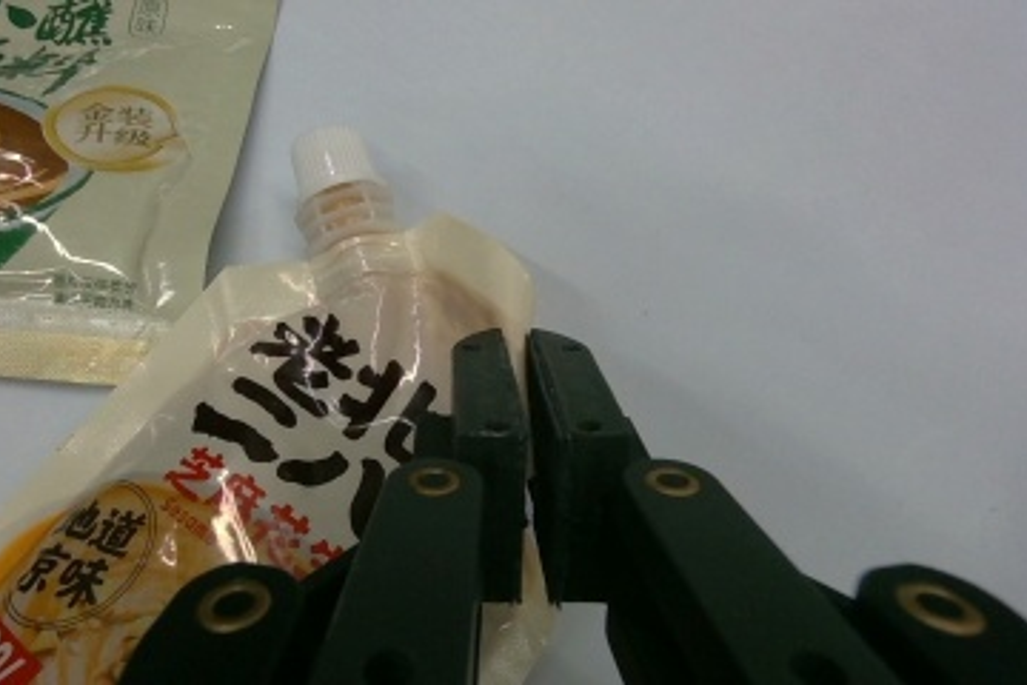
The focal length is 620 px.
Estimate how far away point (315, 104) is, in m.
0.169
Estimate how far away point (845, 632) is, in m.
0.050
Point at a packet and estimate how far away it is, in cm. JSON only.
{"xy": [52, 127], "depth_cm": 14.1}
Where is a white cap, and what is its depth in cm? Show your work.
Pixel: (329, 155)
Edge pixels: (295, 170), (367, 152)
Apparent size = √((367 − 295)² + (170 − 152)²) = 74 px
Real size ≈ 1.6 cm
Depth = focal length × real size / apparent size = 620 × 1.6 / 74 = 13.4 cm
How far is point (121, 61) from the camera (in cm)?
16.1
